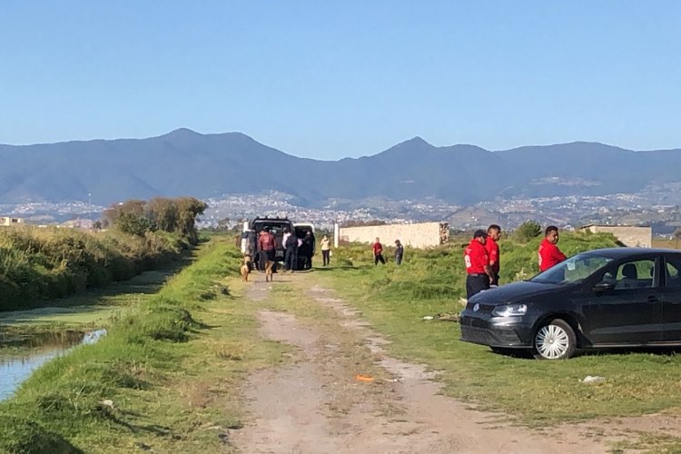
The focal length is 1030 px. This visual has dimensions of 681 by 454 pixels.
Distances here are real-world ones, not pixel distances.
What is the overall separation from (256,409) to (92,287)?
2880 cm

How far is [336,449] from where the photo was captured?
870cm

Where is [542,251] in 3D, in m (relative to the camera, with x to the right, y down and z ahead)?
(3.26, 0.40, 16.56)

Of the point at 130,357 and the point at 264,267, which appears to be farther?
the point at 264,267

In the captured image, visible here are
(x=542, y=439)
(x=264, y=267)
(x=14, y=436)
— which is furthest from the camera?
(x=264, y=267)

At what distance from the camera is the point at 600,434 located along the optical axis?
9023 millimetres

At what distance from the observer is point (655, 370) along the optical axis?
41.7ft

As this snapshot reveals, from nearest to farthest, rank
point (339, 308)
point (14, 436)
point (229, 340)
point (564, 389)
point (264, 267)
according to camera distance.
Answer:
point (14, 436) → point (564, 389) → point (229, 340) → point (339, 308) → point (264, 267)

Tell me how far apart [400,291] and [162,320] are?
917 cm

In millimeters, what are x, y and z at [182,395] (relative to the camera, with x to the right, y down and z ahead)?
(-1746, 1866, 11359)

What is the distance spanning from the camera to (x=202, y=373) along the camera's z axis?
13.2 meters

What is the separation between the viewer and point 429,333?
693 inches

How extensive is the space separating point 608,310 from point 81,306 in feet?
63.3

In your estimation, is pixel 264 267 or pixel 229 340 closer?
pixel 229 340

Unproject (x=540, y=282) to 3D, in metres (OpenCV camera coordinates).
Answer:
(2.84, 0.79, 14.55)

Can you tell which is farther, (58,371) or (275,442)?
(58,371)

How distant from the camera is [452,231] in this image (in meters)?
73.4

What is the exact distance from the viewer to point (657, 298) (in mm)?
13828

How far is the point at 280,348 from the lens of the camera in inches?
628

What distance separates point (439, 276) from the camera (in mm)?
29391

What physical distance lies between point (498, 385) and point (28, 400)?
17.4 ft

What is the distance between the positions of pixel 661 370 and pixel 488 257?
204 inches

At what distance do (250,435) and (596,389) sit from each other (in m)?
4.11
